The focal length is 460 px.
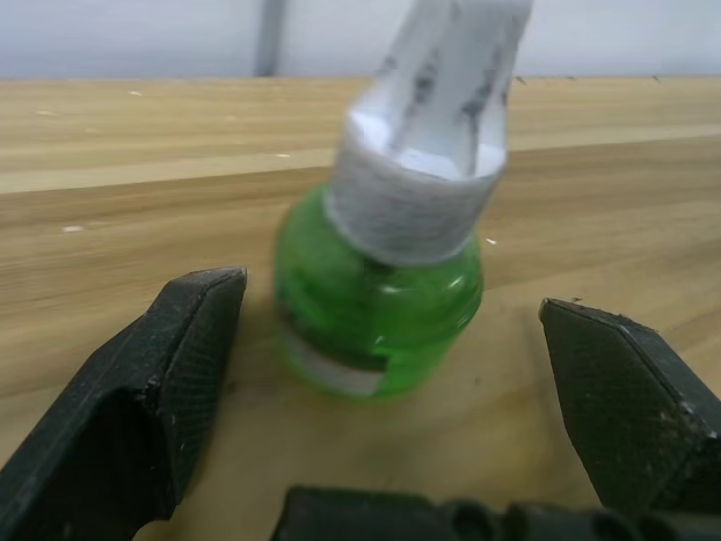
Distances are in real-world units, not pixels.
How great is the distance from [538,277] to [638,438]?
0.250 ft

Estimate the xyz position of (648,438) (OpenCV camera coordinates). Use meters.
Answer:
(0.043, 0.025, 0.067)

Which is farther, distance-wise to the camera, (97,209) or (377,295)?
(97,209)

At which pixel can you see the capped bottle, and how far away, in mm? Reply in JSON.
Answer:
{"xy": [381, 299], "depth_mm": 76}

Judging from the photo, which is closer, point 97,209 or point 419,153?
point 419,153

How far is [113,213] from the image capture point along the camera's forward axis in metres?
0.126

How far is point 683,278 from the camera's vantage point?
0.149 meters

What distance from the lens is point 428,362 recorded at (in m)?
0.092

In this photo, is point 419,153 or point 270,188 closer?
point 419,153

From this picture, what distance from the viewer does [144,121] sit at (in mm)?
157

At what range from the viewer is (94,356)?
0.065 meters

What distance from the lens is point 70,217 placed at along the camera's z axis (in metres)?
0.121

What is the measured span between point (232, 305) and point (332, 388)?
0.027 metres

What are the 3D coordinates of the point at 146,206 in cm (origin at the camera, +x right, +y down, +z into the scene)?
(-6.1, -1.8, 13.0)

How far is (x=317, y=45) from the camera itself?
21.4cm

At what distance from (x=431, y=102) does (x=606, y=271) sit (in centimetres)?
11.6

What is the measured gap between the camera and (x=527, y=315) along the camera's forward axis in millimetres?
129

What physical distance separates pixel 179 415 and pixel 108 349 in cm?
1.4
